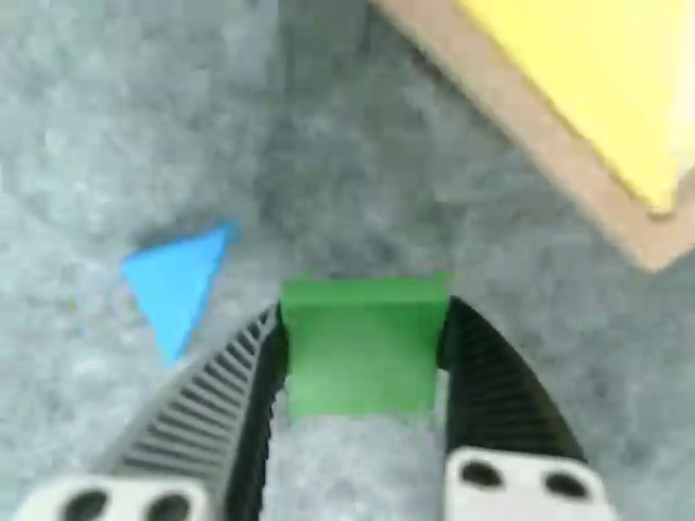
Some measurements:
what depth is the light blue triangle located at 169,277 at About 131 mm from the camera.
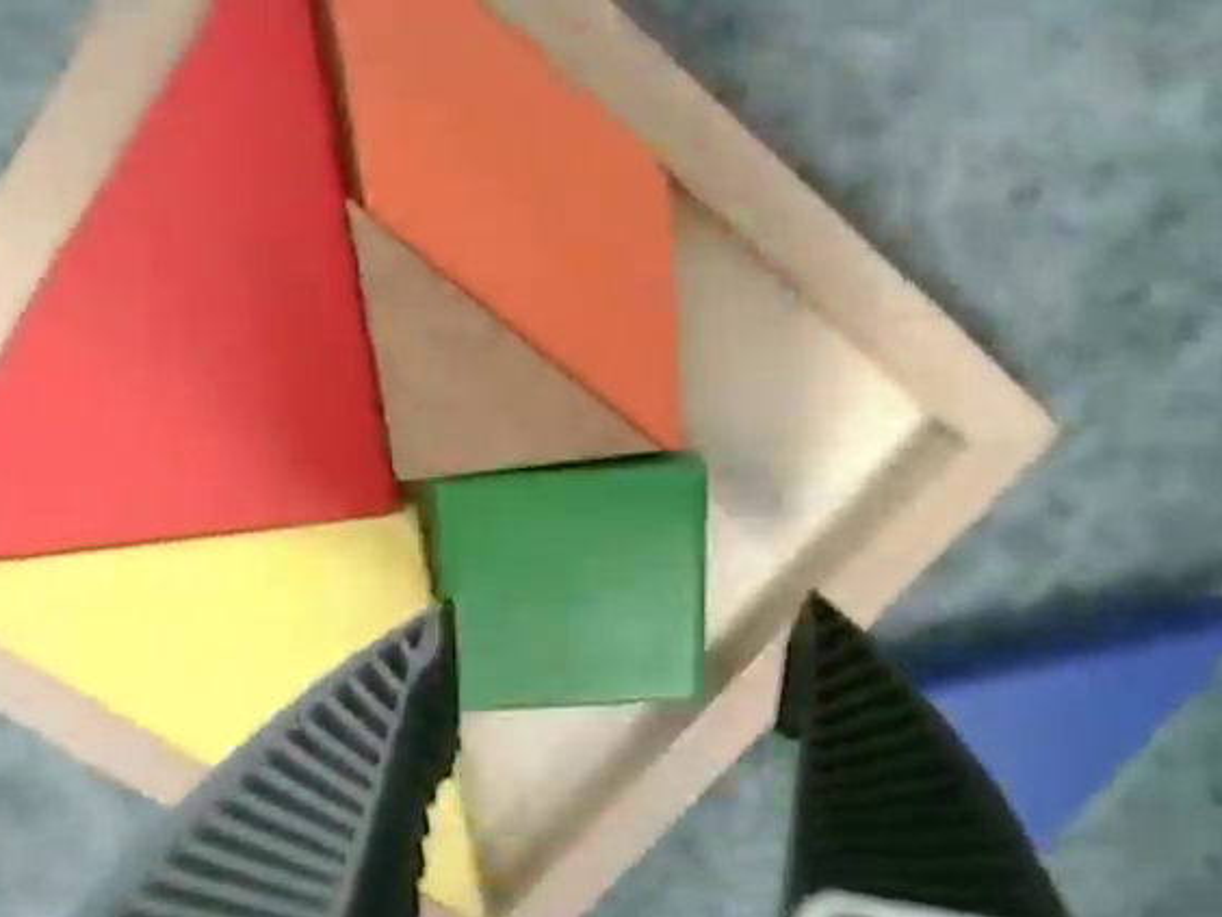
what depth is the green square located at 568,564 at About 121 mm from the camera.
